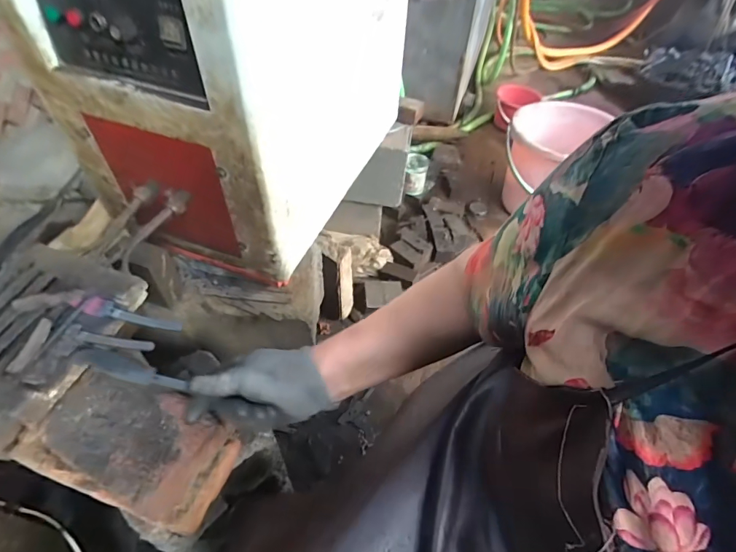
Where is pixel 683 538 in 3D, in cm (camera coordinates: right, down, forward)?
(15.3, 12.7, 20.0)

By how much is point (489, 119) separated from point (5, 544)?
1.952 meters

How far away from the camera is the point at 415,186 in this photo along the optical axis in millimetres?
1380

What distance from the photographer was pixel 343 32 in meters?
1.122

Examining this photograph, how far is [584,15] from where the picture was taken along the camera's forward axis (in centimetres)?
189.6

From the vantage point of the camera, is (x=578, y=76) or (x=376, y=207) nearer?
(x=376, y=207)

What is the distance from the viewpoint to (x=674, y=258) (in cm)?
20.3

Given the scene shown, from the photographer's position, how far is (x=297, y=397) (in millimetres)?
406

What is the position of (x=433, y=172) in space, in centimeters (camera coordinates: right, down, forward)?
(23.6, -36.9, 148.0)

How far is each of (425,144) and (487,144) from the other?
27.2 cm

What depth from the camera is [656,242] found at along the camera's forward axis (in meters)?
0.206

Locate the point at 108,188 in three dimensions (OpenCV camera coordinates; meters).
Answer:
(-0.405, -0.137, 0.647)

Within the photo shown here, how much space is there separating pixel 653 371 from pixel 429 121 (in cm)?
162.1

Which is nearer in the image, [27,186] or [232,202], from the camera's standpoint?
[232,202]

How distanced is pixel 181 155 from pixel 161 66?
0.508ft

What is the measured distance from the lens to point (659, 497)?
207 millimetres

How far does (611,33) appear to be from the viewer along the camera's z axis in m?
2.055

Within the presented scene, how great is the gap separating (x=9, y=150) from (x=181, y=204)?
995mm

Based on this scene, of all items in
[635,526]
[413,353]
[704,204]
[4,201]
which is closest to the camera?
[704,204]

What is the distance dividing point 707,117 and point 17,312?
60.7 cm

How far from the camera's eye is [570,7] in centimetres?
182.7

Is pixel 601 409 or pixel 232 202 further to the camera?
pixel 232 202

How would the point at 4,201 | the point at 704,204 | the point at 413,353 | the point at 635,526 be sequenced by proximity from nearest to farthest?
1. the point at 704,204
2. the point at 635,526
3. the point at 413,353
4. the point at 4,201
